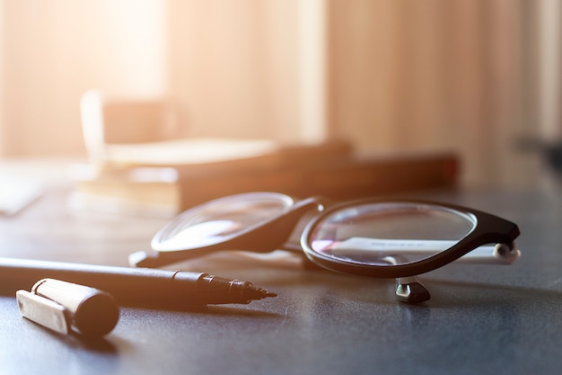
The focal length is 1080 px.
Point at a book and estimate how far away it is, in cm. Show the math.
Location: (264, 177)
Edge pixels: (73, 193), (458, 164)
Span in the image = sqrt((458 - 73)^2 + (193 - 164)^2) = 386 px
Actual span: about 21.1 cm
Distance = focal length * actual span / span in the image = 1080 * 21.1 / 386 = 59.0 cm
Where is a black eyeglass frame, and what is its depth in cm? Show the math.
Location: (320, 210)
Edge pixels: (129, 256), (517, 235)
Span in the image = sqrt((517 - 129)^2 + (256 - 235)^2) = 389 px
Actual span: about 12.8 cm
Distance = focal length * actual span / span in the image = 1080 * 12.8 / 389 = 35.5 cm
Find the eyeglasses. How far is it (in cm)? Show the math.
Location: (339, 236)
Edge pixels: (132, 254), (514, 244)
Span in the image = sqrt((514 - 132)^2 + (254 - 244)^2) = 382 px
Actual span: about 12.4 cm
Distance = focal length * actual span / span in the image = 1080 * 12.4 / 382 = 35.1 cm
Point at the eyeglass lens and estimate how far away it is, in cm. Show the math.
Location: (388, 233)
Edge pixels: (307, 240), (474, 226)
Span in the image = sqrt((474 - 307)^2 + (240 - 226)^2) = 168 px
Actual span: about 5.3 cm
Distance = focal length * actual span / span in the image = 1080 * 5.3 / 168 = 34.1 cm
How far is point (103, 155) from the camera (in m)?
0.62
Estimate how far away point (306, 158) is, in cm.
65.6
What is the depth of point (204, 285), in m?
0.31
